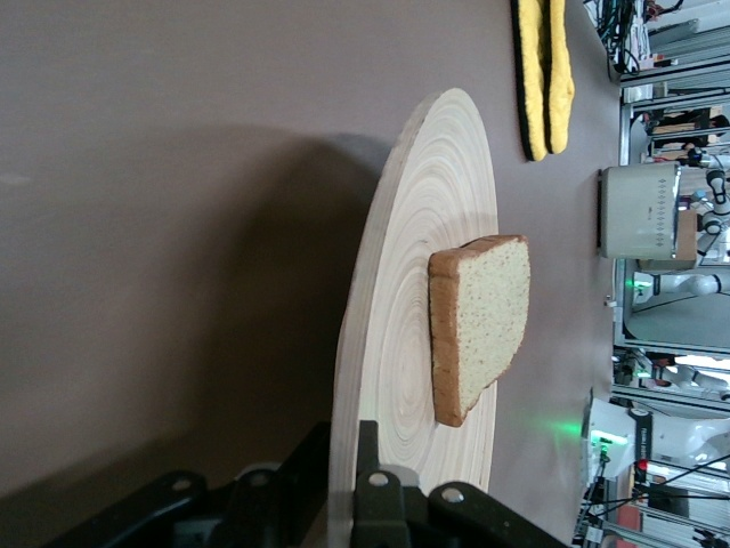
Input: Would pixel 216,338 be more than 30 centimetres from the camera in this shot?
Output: no
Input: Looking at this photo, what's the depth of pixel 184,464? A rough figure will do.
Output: I'd say 17 centimetres.
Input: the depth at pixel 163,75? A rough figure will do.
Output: Depth: 16 centimetres.
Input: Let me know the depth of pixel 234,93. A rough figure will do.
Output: The camera is 18 centimetres from pixel 234,93.
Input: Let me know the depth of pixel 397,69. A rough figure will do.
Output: Close to 29 centimetres.
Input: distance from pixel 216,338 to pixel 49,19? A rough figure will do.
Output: They're about 12 centimetres apart.
